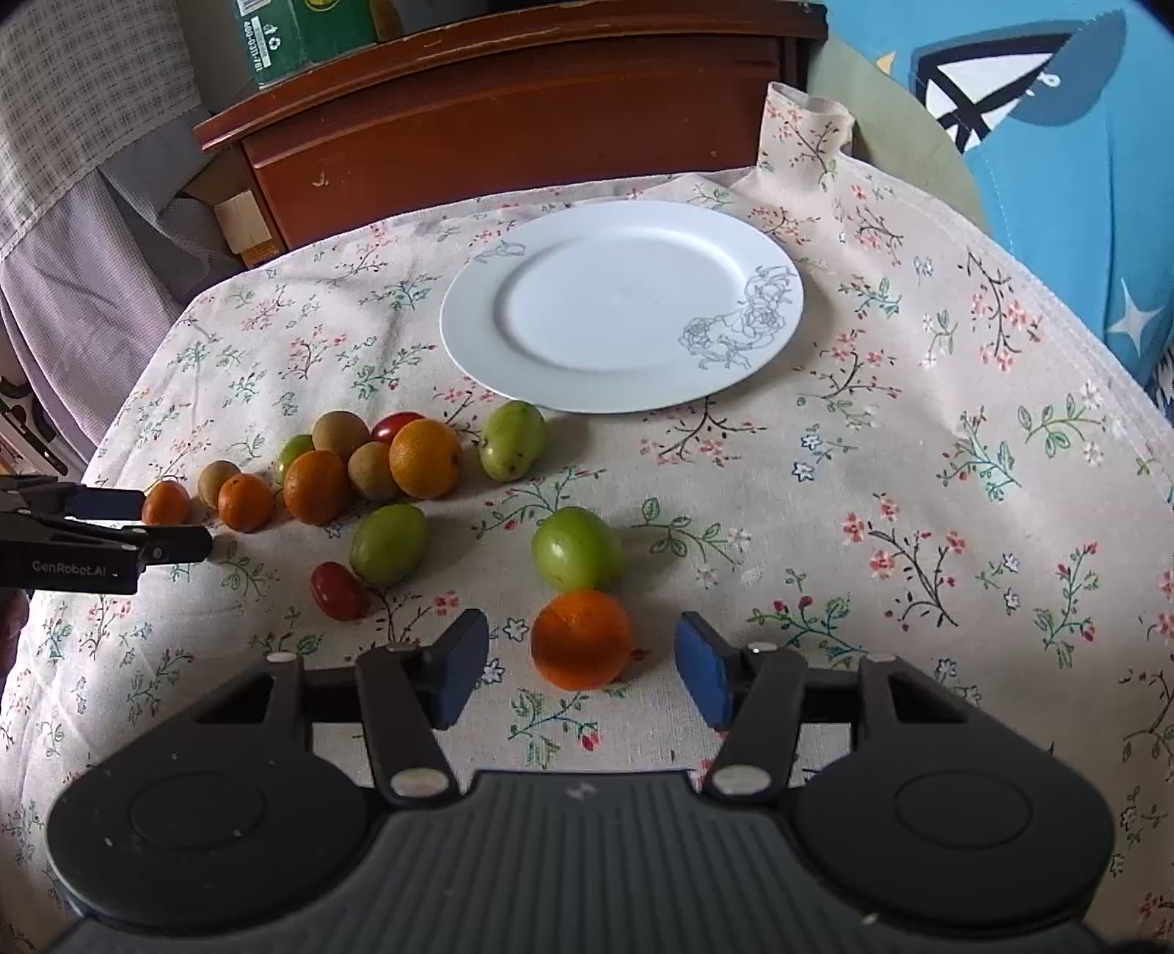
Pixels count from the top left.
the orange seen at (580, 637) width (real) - 32 millimetres
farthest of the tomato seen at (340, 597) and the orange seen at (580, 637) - The tomato
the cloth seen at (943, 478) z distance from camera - 198 millimetres
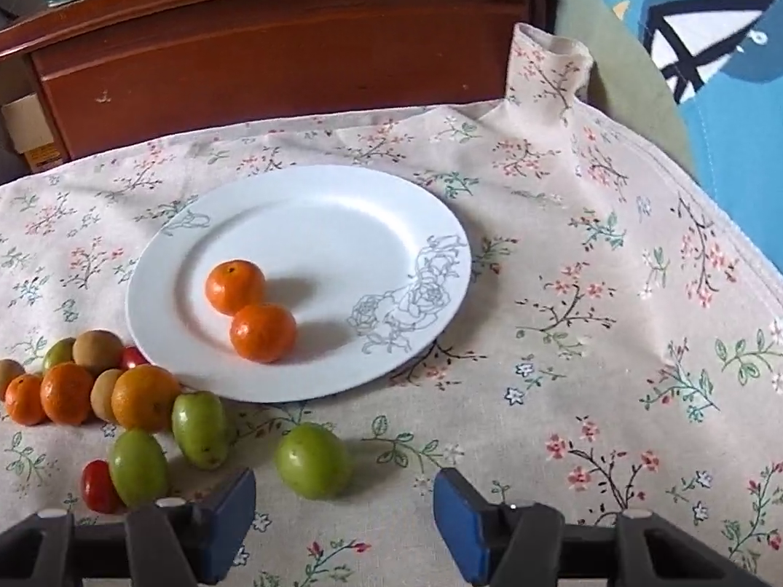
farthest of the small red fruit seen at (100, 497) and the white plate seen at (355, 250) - The white plate
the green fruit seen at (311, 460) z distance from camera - 215 millimetres
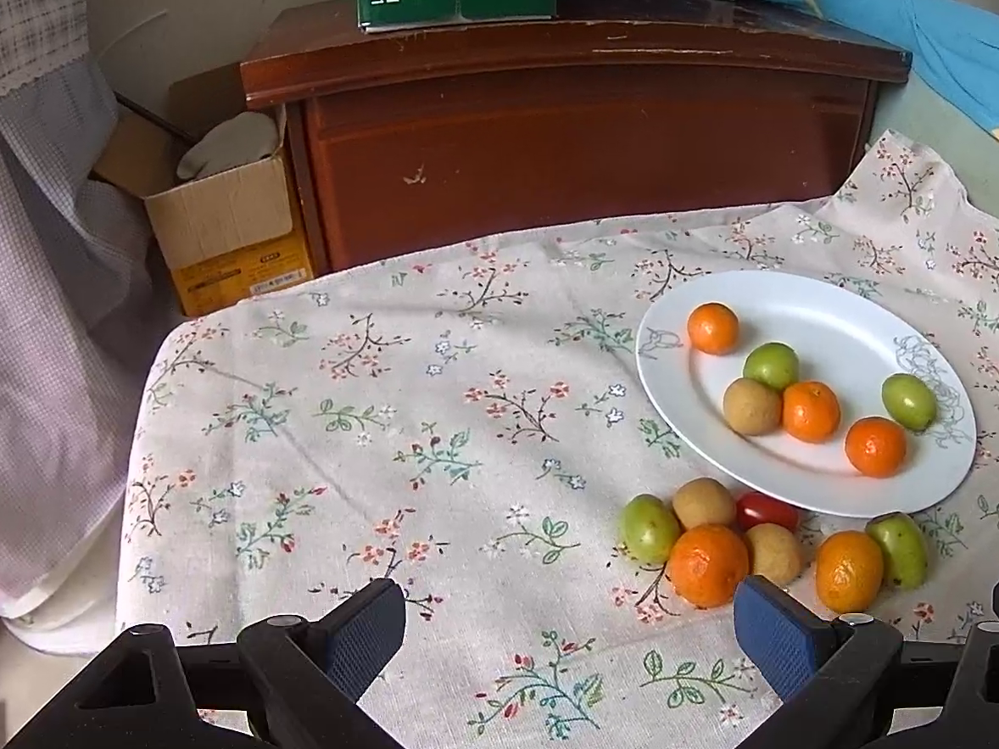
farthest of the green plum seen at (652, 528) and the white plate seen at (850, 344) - The white plate
